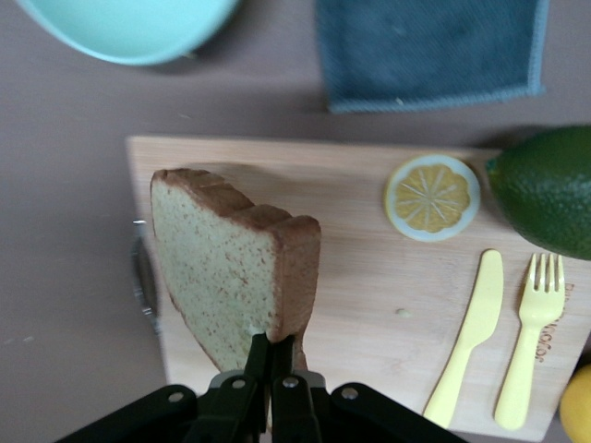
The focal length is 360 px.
Let's figure out how wide the lemon slice located at (431, 196) is. (in inches) Round it. -> 2
What distance is there between the lemon slice located at (431, 196) and the blue bowl located at (117, 31) (inches)? Round it. -> 8
At what distance from the camera does the blue bowl appear (inches)? Round it. -> 8
